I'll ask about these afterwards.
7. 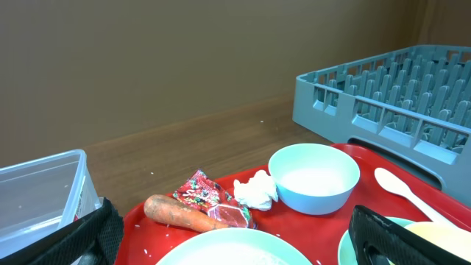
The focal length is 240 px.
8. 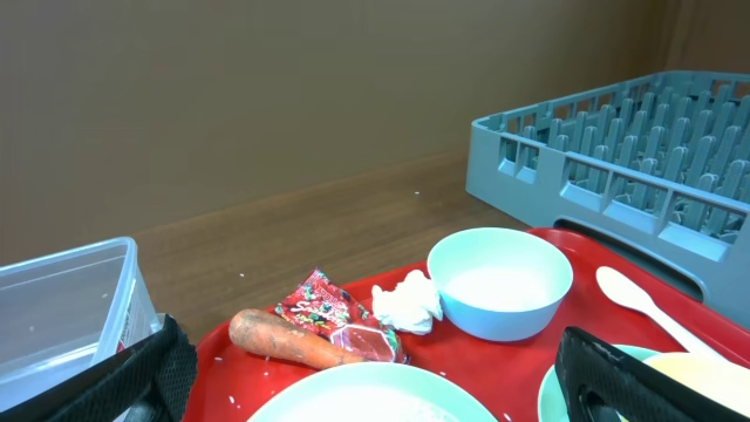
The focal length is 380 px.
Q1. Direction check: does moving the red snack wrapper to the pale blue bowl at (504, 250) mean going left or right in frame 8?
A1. right

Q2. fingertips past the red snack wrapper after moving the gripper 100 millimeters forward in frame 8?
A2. no

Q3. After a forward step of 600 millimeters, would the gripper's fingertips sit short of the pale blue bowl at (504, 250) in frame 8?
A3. no

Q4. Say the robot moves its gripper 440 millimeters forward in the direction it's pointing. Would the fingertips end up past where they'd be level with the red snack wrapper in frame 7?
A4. yes

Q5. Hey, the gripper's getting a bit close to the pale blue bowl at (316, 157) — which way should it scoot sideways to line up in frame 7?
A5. right

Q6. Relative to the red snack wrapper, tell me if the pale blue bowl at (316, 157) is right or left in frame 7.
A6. right

